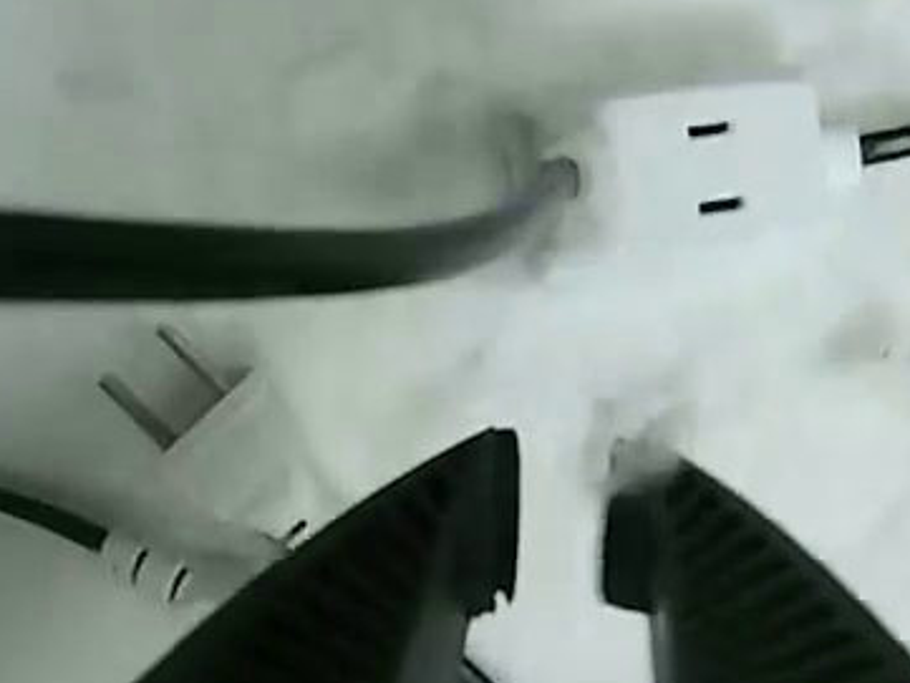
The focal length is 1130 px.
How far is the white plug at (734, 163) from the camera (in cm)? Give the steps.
Actual size ≈ 4.8 cm
Edges: (583, 181), (858, 149)
Size in the image = sqrt((858 - 583)^2 + (181 - 149)^2) = 277 px
Distance = focal length * actual size / size in the image = 1130 * 4.8 / 277 = 19.6 cm
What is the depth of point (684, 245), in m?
0.19
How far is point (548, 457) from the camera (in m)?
0.20
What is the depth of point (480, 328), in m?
0.19
